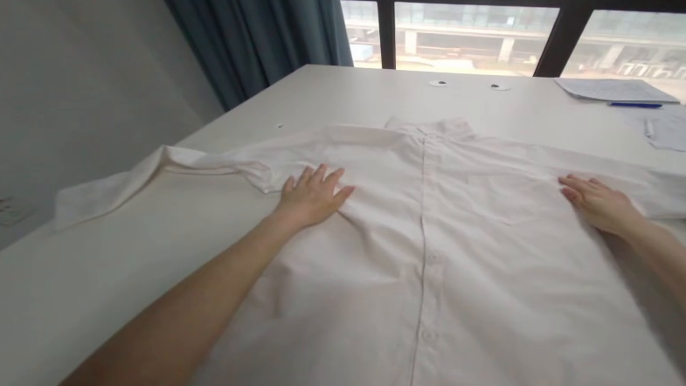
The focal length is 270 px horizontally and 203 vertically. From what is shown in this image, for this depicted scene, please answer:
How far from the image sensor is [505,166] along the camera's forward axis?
43.8cm

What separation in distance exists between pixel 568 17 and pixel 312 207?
1403mm

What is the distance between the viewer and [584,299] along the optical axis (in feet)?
0.890

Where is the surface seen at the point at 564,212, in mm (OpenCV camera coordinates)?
(328, 44, 350)

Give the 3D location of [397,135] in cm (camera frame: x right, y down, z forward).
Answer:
(11.1, -15.9, 54.1)

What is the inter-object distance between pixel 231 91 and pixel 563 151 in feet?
4.701

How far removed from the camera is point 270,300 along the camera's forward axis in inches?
13.34

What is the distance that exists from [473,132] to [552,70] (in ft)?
3.325

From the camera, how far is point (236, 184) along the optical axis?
51.9 cm

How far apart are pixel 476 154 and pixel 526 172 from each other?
10.1cm

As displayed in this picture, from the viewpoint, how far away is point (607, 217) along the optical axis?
0.963 ft

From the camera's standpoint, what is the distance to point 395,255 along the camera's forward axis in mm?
352

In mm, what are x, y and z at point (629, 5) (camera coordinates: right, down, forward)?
(1113, -985, 705)

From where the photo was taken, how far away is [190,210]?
0.498 meters

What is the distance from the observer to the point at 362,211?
0.419 meters

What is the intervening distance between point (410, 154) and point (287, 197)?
23.2 centimetres

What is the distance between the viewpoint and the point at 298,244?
0.386m

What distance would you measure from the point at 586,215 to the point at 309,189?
40.9 cm
